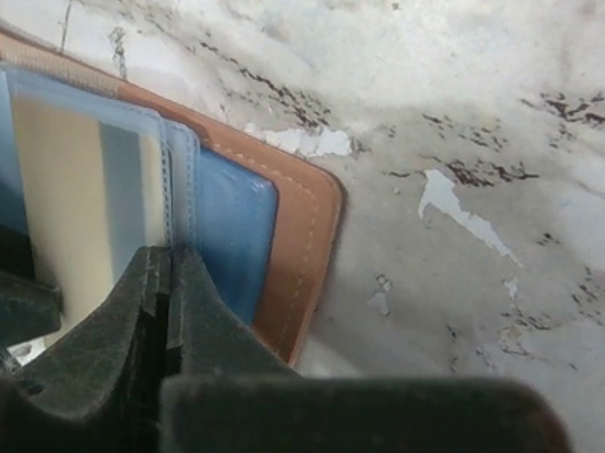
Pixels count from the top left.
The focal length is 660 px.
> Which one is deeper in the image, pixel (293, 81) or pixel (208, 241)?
pixel (208, 241)
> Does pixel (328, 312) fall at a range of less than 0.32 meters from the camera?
yes
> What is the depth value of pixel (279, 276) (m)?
0.140
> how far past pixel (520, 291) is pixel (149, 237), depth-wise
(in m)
0.034
